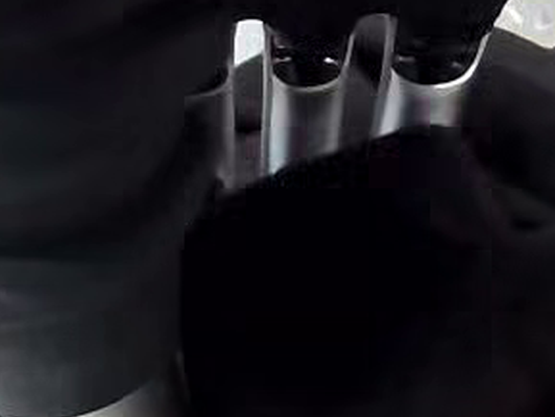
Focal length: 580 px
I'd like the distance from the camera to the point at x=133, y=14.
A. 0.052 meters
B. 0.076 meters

A.

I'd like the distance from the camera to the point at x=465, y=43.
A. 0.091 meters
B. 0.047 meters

A.

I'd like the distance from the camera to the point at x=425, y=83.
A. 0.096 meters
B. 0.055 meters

A.

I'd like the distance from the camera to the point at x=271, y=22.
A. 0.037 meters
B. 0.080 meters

B.

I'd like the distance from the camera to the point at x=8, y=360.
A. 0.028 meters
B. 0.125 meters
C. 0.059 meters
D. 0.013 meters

C.

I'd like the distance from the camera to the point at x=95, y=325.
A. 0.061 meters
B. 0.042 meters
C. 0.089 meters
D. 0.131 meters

A.

